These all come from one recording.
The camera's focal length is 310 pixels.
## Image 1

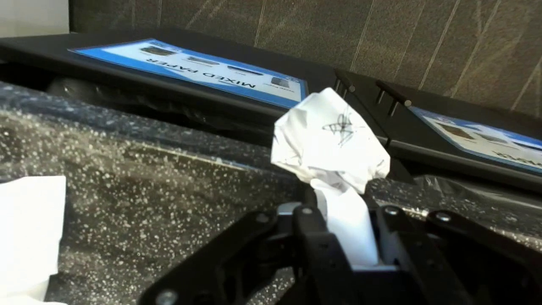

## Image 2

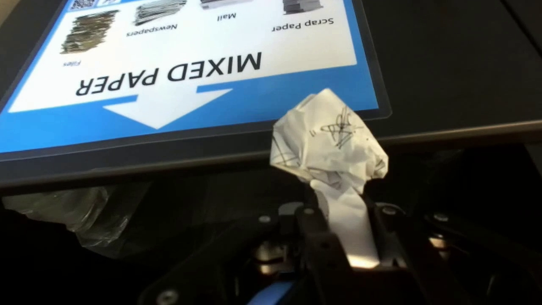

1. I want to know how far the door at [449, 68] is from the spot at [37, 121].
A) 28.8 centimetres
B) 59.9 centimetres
A)
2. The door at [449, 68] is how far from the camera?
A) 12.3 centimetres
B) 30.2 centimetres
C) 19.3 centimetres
C)
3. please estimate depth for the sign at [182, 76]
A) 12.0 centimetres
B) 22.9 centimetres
B)
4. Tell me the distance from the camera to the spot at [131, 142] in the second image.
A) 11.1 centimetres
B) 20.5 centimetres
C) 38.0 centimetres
B)
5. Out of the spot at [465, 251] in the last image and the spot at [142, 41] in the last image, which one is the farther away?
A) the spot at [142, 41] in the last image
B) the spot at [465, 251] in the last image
A)
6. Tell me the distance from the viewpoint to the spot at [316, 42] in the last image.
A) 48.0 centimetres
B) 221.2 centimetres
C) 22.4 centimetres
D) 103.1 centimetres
C)
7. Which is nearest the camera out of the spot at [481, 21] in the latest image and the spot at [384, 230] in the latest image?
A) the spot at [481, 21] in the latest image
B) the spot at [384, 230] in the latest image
B)
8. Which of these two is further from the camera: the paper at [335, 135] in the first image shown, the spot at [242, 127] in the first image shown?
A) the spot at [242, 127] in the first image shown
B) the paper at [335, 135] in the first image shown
A)
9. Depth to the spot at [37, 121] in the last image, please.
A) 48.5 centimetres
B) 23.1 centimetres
B)
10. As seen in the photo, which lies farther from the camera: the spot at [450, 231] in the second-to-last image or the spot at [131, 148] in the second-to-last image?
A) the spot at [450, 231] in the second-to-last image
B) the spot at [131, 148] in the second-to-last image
B)
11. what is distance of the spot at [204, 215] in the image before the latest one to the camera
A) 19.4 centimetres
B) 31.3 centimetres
A)
